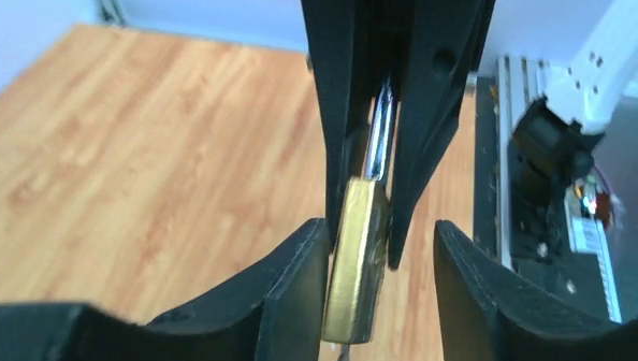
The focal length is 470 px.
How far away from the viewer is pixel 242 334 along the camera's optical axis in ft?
0.241

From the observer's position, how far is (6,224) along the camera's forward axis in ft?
1.929

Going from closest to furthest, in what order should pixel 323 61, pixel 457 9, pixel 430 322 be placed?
pixel 457 9
pixel 323 61
pixel 430 322

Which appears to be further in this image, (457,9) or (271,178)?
(271,178)

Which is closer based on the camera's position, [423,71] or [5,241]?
[423,71]

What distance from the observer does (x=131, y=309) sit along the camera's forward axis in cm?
51.0

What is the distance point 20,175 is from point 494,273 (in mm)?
682

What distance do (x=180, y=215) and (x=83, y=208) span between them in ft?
0.388

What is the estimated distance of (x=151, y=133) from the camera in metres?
0.678

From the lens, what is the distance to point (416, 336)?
0.472 meters

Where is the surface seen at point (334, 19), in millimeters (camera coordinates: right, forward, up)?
(5, 153, 53)

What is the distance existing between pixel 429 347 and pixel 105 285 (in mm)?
348

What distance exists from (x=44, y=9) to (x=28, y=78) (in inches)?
4.89

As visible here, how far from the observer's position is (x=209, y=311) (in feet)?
0.270

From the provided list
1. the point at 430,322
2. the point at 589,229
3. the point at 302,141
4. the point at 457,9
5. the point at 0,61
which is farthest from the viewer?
the point at 0,61

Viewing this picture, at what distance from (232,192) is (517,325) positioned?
0.558 meters

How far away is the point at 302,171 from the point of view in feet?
2.044

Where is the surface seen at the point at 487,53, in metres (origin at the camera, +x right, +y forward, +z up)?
(0.298, 0.785, 0.226)

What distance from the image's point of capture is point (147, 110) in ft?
2.337

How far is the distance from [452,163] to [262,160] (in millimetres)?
258

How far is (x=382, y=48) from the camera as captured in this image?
181 millimetres

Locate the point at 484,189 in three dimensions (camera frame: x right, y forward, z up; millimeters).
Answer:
(222, 599, -12)
